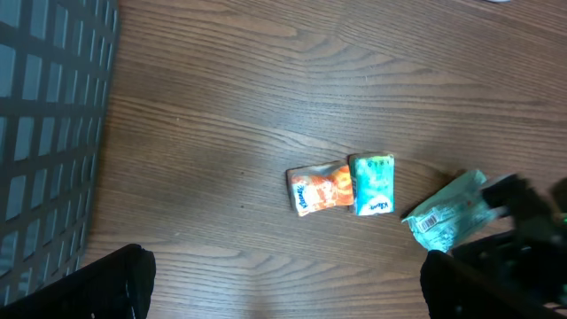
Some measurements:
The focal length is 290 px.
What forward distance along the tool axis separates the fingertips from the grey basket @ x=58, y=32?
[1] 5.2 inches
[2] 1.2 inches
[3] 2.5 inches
[1] 5.2 inches
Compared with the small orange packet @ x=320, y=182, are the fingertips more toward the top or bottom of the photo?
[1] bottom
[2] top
[1] bottom
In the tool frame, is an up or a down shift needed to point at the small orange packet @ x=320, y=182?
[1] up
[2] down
[2] down
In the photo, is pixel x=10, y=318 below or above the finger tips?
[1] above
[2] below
[2] below
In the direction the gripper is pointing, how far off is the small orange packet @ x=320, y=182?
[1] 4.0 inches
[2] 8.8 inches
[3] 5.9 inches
[2] 8.8 inches
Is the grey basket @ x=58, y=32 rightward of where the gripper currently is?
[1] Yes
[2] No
[2] No
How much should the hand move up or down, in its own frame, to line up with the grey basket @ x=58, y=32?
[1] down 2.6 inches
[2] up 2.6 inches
[2] up 2.6 inches
